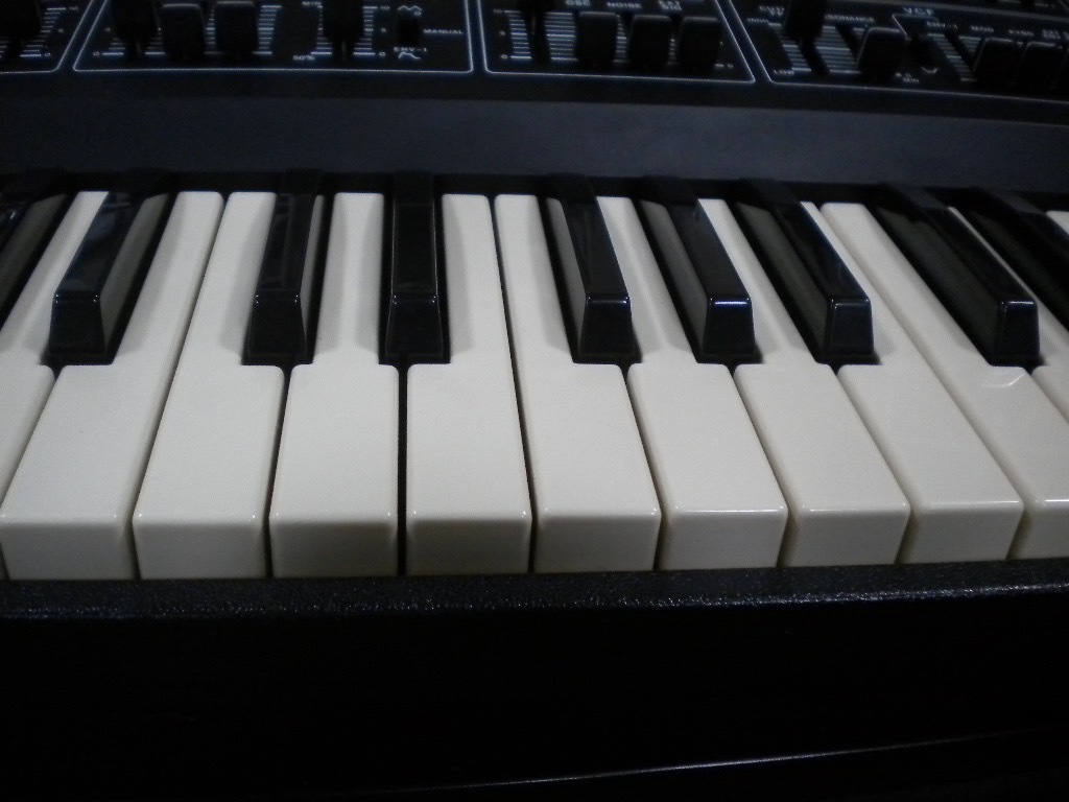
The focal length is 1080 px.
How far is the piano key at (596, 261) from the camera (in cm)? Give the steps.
Opposite edges: (571, 178), (607, 364)
True span ≈ 4.6 cm
Span in pixels = sqrt((607 - 571)^2 + (364 - 178)^2) = 189 px
Depth = focal length * true span / span in pixels = 1080 * 4.6 / 189 = 26.3 cm
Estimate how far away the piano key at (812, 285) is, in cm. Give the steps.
Opposite edges: (759, 182), (861, 363)
True span ≈ 5.2 cm
Span in pixels = sqrt((861 - 759)^2 + (363 - 182)^2) = 208 px
Depth = focal length * true span / span in pixels = 1080 * 5.2 / 208 = 27.0 cm
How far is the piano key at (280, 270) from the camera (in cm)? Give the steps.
Opposite edges: (300, 174), (275, 365)
True span ≈ 4.6 cm
Span in pixels = sqrt((300 - 275)^2 + (365 - 174)^2) = 193 px
Depth = focal length * true span / span in pixels = 1080 * 4.6 / 193 = 25.7 cm
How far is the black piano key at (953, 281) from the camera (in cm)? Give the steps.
Opposite edges: (895, 188), (1035, 367)
True span ≈ 5.8 cm
Span in pixels = sqrt((1035 - 895)^2 + (367 - 188)^2) = 227 px
Depth = focal length * true span / span in pixels = 1080 * 5.8 / 227 = 27.6 cm
